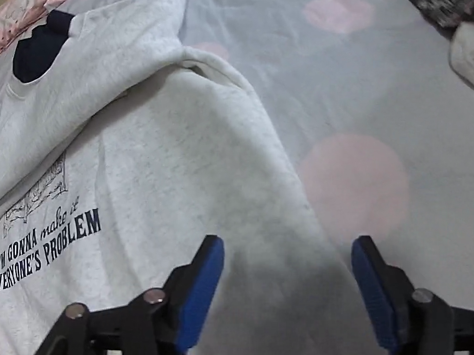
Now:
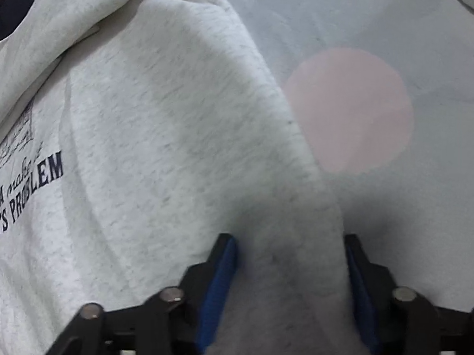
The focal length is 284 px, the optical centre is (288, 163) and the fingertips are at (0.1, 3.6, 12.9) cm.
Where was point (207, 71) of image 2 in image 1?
[234, 155]
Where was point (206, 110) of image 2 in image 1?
[233, 189]
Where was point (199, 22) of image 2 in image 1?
[226, 108]
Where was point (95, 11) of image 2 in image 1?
[127, 81]
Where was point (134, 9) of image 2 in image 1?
[162, 80]
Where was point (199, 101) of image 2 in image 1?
[227, 180]
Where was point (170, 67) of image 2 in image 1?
[199, 145]
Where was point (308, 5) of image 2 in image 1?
[321, 88]
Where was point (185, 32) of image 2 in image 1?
[214, 115]
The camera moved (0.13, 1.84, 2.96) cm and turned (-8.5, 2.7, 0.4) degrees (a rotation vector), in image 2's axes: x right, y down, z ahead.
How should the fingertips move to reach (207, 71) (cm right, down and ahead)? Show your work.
In image 1: (234, 155)
Lens distortion: too large to triangulate
Depth by eye ~ 13.9 cm
Right of the camera ~ -4.2 cm
Down from the camera ~ -4.8 cm
Offset = (right, down, depth) - fingertips = (-4.2, -4.8, 13.9) - (0.1, 3.6, 12.9) = (-4.3, -8.4, 1.0) cm
If I closed now, would that point be between the fingertips? no
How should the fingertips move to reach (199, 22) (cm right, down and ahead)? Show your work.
In image 1: (226, 108)
Lens distortion: too large to triangulate
Depth by eye ~ 14.7 cm
Right of the camera ~ -5.2 cm
Down from the camera ~ -8.4 cm
Offset = (right, down, depth) - fingertips = (-5.2, -8.4, 14.7) - (0.1, 3.6, 12.9) = (-5.3, -12.0, 1.8) cm
If I closed now, would that point be between the fingertips? no
